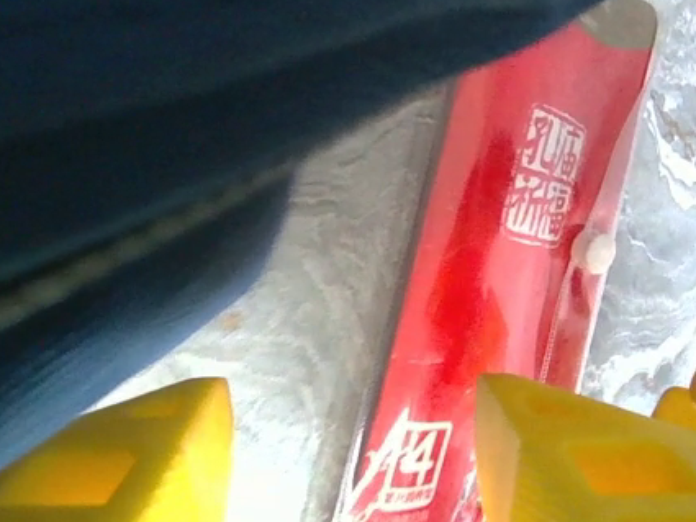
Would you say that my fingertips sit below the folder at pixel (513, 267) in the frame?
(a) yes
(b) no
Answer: a
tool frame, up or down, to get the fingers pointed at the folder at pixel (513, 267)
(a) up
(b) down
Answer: b
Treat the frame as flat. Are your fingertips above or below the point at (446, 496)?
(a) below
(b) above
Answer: b
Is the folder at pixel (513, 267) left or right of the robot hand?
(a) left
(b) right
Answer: b
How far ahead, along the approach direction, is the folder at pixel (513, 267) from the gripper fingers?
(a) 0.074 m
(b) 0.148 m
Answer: a
